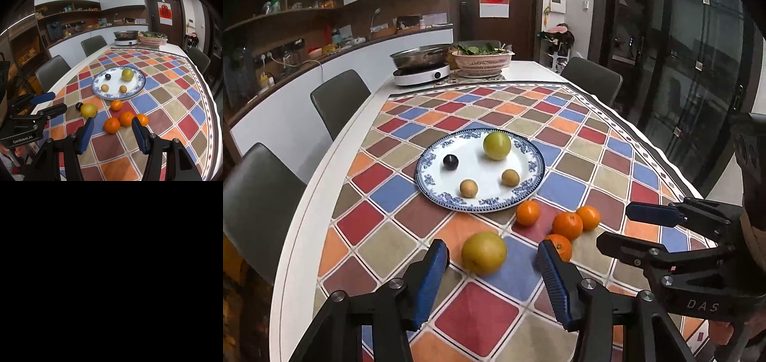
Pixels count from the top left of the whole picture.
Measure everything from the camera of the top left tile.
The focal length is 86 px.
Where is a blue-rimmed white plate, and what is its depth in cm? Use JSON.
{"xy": [140, 82], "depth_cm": 30.7}
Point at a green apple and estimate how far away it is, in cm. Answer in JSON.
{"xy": [127, 74], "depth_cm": 30.7}
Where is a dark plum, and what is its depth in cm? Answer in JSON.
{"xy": [107, 77], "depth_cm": 35.2}
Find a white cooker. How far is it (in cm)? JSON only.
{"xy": [126, 41], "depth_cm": 67.2}
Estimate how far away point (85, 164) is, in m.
0.153
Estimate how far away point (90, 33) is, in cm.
114.4
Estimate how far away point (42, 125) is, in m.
0.079
